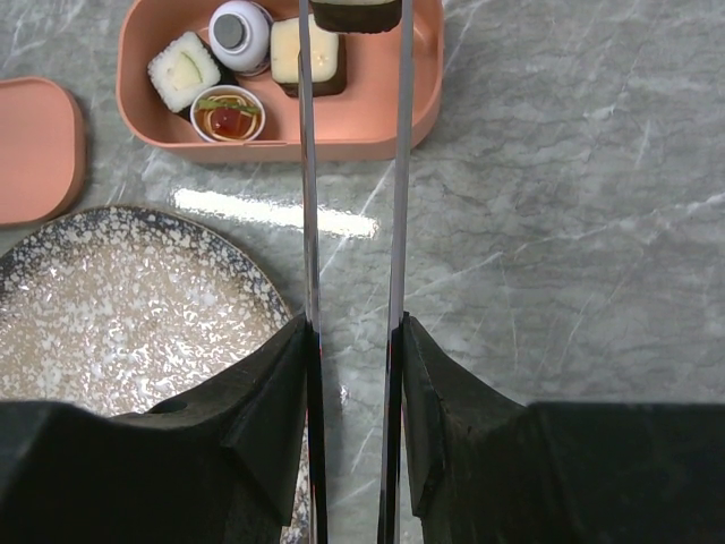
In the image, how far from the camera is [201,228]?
267 mm

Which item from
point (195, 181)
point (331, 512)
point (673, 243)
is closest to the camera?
point (673, 243)

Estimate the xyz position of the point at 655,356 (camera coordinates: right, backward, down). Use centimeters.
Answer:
(15.8, -24.4, 4.8)

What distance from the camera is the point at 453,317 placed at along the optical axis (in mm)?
263

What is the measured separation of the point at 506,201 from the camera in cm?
26.2

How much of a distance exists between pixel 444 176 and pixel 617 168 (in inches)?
3.86

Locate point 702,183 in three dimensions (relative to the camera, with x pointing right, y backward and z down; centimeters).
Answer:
(18.5, -24.5, -4.8)

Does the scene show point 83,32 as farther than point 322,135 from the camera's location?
Yes

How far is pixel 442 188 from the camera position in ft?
0.879

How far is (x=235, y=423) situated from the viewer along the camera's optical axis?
0.070 meters

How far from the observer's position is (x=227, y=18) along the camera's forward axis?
257 mm

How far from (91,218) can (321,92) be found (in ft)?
0.548

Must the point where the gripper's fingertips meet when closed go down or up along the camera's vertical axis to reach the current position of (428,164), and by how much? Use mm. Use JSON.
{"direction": "up", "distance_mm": 82}

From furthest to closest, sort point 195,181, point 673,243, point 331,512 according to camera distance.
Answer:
point 195,181, point 331,512, point 673,243

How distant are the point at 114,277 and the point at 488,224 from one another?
242 mm

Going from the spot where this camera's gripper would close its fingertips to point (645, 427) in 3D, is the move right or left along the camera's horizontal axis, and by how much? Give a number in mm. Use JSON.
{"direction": "right", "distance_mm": 26}

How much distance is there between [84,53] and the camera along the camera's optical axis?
0.314 meters

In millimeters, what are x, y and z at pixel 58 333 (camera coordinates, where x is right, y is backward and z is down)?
(-210, -296, 43)

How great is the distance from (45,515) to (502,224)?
253 mm

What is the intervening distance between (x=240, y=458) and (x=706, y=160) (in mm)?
286

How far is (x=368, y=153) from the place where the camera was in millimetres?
253

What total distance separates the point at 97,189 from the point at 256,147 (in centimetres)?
13.9

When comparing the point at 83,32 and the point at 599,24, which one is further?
the point at 83,32

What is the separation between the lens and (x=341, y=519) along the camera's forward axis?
10.56 inches

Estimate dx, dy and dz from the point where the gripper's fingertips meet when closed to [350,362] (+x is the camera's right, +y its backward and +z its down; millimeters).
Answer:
(-7, -123, 38)

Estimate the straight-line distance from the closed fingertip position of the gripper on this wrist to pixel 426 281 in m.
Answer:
0.124

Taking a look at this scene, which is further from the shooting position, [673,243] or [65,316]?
[65,316]
